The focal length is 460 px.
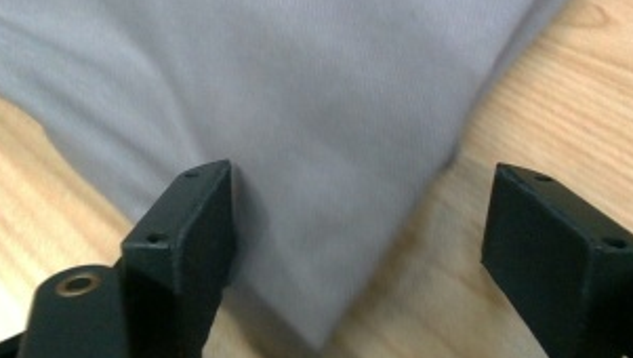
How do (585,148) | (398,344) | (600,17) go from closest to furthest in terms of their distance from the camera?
(398,344)
(585,148)
(600,17)

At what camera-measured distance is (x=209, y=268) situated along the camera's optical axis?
79 mm

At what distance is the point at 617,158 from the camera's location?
117 mm

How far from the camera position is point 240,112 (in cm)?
10.6

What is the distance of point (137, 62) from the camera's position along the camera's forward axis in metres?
0.119

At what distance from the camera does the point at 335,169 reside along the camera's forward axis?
98mm

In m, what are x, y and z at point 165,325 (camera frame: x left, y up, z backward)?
(0.022, -0.021, -0.067)

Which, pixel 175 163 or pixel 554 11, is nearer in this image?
pixel 175 163

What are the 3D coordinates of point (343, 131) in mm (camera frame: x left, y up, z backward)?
(-6, 10, -101)

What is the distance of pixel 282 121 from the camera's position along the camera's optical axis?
0.341 feet

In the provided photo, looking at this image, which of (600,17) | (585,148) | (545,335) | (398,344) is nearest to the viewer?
(545,335)

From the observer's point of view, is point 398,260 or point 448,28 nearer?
point 398,260

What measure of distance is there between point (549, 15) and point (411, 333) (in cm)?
10.6

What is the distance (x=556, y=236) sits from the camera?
0.233 ft

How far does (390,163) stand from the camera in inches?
4.26

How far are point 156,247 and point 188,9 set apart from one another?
82 mm

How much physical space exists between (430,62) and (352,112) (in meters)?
0.029

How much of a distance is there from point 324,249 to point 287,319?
18 millimetres

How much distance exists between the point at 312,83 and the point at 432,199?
0.135 ft

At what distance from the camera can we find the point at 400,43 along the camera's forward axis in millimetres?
115

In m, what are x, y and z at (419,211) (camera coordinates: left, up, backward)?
(-0.025, -0.008, -0.113)

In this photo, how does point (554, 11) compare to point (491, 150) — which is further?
point (554, 11)

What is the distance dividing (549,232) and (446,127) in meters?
0.052
